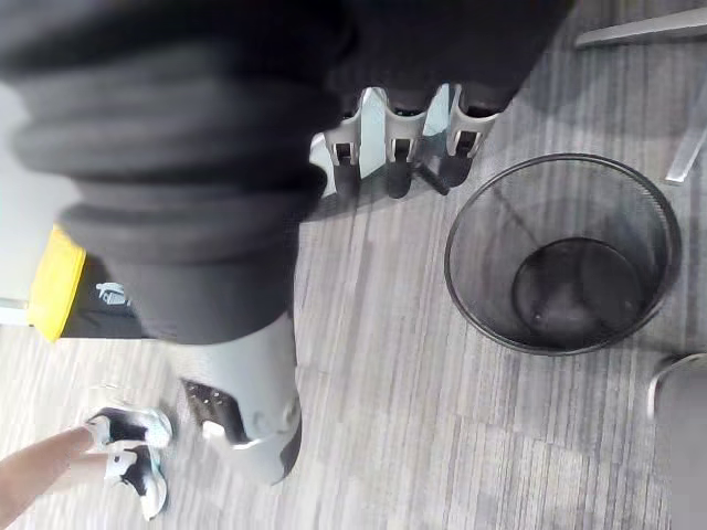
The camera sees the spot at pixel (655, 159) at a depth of 52 cm.
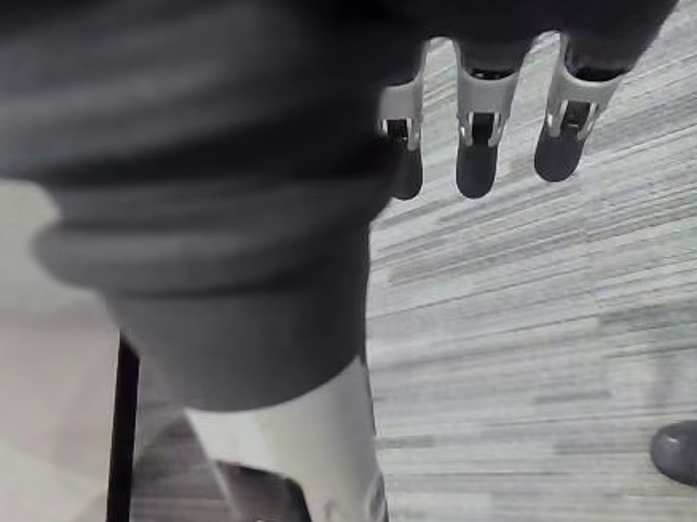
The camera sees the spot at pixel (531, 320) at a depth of 59 cm.
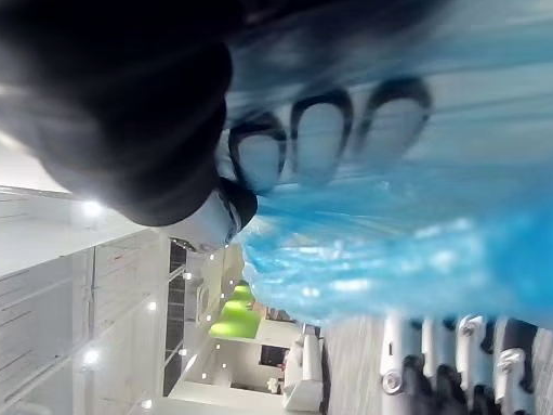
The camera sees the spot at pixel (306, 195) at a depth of 12 cm.
